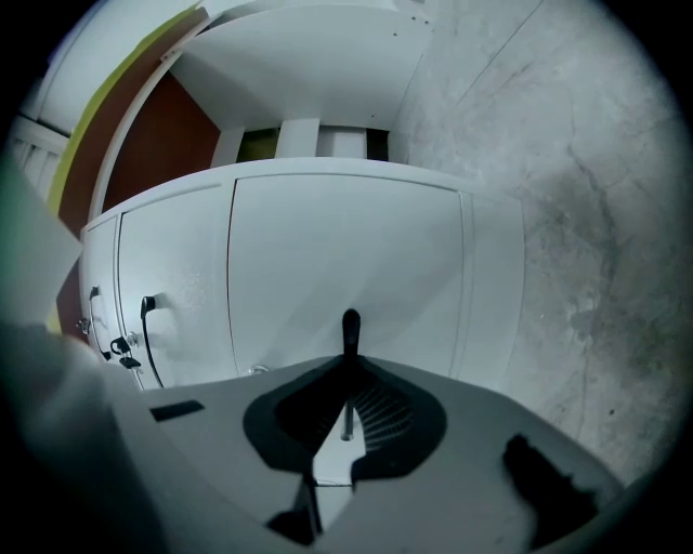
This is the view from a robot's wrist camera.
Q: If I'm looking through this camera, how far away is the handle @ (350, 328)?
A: 11.5 cm
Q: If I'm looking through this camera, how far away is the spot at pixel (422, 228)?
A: 10.7 cm
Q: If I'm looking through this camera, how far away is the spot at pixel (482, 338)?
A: 11.8 cm
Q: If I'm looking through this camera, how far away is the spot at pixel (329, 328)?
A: 10.7 cm
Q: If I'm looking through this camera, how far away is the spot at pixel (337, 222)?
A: 10.3 cm
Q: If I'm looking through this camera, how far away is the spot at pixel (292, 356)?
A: 10.7 cm
